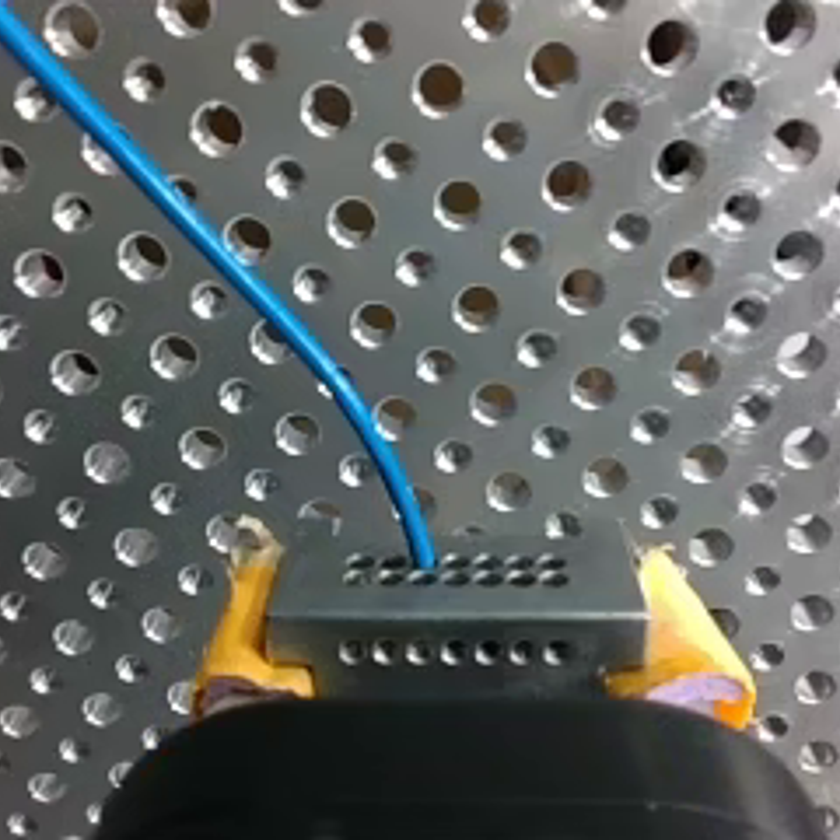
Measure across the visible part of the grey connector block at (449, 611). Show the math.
Actual size ≈ 4.2 cm
Endpoints: (270, 615), (644, 607)
Apparent size = √((644 - 270)² + (615 - 607)²) = 374 px
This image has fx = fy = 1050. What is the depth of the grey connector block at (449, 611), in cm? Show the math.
Depth = focal length × actual size / apparent size = 1050 × 4.2 / 374 = 11.8 cm
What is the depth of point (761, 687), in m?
0.238
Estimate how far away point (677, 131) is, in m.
0.187
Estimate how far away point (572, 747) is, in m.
0.084
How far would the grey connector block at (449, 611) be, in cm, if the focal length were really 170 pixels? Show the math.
Depth = focal length × actual size / apparent size = 170 × 4.2 / 374 = 1.9 cm
